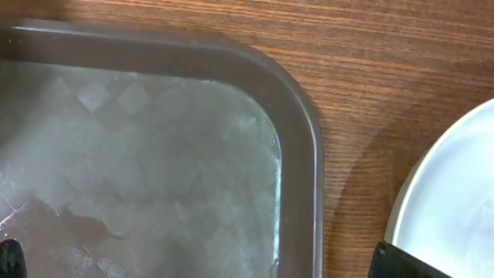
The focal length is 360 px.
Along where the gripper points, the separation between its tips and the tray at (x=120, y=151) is 2.6 in.
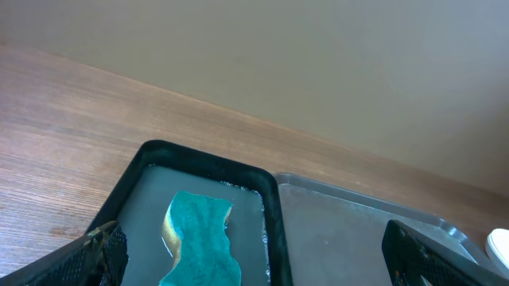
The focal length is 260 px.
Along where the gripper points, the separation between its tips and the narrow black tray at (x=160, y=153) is 9.4 in.
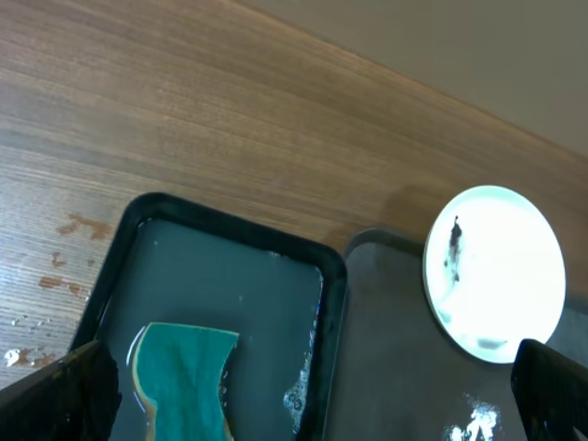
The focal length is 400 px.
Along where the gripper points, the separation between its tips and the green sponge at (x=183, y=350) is 5.6 in.
